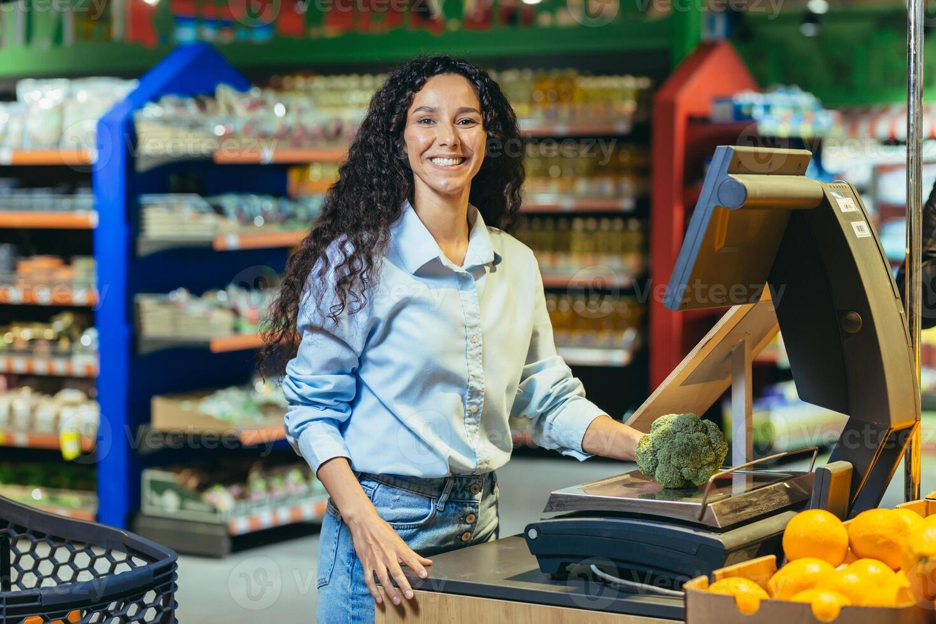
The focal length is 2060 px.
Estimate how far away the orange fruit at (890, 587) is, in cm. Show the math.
Endpoints: (863, 601), (912, 601)
True size ≈ 6.2 cm
Size in pixels = 912 - 863 = 49 px
Distance from the camera = focal length * true size / size in pixels = 2060 * 6.2 / 49 = 260.7 cm
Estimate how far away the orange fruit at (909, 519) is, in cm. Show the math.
Endpoints: (897, 507), (914, 530)
True size ≈ 4.0 cm
Size in pixels = sqrt((914 - 897)^2 + (530 - 507)^2) = 29 px
Distance from the camera = focal length * true size / size in pixels = 2060 * 4.0 / 29 = 284.1 cm
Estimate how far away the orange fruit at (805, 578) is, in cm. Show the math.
Endpoints: (771, 596), (833, 566)
True size ≈ 9.0 cm
Size in pixels = sqrt((833 - 771)^2 + (596 - 566)^2) = 69 px
Distance from the camera = focal length * true size / size in pixels = 2060 * 9.0 / 69 = 268.7 cm
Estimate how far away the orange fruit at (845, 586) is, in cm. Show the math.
Endpoints: (817, 586), (880, 583)
True size ≈ 8.1 cm
Size in pixels = sqrt((880 - 817)^2 + (586 - 583)^2) = 63 px
Distance from the camera = focal length * true size / size in pixels = 2060 * 8.1 / 63 = 264.9 cm
